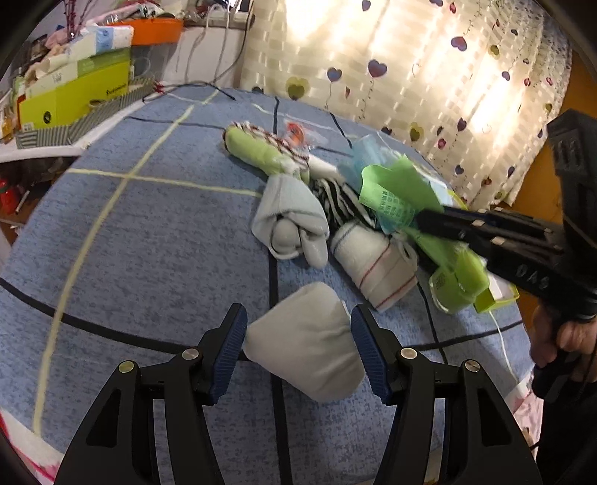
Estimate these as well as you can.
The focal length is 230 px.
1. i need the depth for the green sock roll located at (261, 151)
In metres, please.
0.223 metres, roughly.
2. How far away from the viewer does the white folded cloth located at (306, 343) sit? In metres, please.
Around 0.109 metres.
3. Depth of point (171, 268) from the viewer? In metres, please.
Around 0.150 metres.
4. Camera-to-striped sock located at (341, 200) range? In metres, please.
0.199 metres, roughly.
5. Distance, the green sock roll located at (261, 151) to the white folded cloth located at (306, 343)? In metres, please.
It's about 0.193 metres.
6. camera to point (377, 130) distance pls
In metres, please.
Roughly 0.684 metres from the viewpoint.
